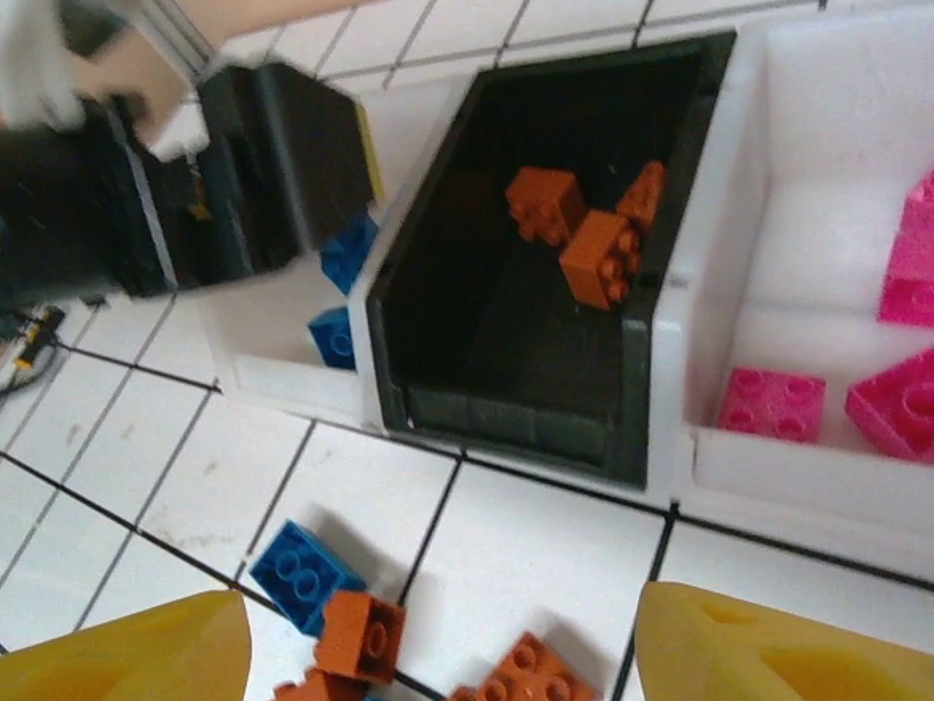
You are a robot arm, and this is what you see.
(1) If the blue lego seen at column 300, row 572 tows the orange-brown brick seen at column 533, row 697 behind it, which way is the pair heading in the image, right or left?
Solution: Left
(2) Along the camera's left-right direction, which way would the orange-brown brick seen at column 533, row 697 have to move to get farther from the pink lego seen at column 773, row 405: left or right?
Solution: Left
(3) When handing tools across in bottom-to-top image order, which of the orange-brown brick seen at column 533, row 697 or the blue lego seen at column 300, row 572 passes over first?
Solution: The orange-brown brick
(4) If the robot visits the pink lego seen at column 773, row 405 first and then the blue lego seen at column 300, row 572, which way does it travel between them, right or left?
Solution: Left
